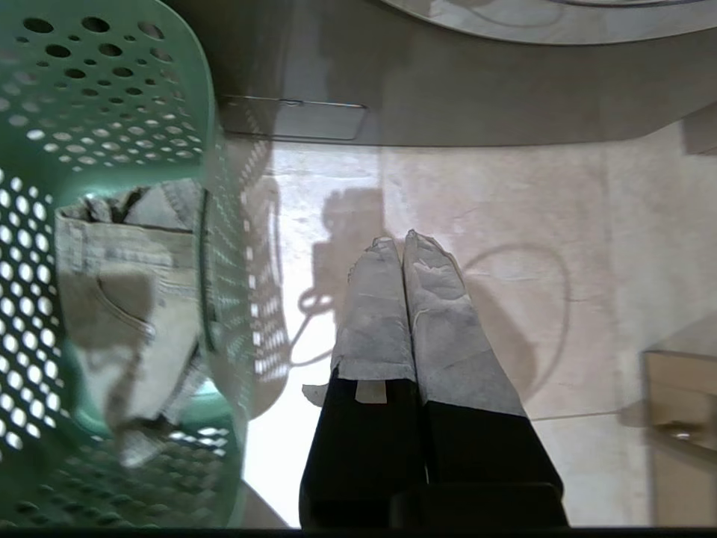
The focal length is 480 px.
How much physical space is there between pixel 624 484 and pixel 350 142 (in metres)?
0.59

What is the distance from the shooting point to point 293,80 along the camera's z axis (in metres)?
0.47

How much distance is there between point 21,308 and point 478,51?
1.712 feet

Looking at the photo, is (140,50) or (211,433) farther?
(211,433)

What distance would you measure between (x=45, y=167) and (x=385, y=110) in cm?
38.2

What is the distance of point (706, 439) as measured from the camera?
1.952 feet

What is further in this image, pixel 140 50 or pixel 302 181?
pixel 302 181

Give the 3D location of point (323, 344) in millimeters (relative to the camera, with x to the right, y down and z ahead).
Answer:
(-46, 100, 638)

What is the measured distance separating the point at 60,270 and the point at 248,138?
0.28m

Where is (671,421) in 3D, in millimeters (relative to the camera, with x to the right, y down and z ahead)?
(424, 206, 643)

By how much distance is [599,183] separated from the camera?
2.308 ft

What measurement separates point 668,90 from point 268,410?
0.60 meters

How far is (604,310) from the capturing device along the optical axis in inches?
27.03

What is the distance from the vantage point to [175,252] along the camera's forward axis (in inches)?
19.84

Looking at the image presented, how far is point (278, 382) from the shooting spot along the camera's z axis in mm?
625

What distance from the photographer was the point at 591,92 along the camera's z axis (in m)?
0.52

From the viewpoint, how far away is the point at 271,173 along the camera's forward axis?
2.141ft

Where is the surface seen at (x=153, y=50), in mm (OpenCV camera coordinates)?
(-168, -179, 397)

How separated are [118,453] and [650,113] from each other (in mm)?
731

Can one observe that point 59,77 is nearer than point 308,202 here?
Yes

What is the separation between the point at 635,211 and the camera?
2.320 ft
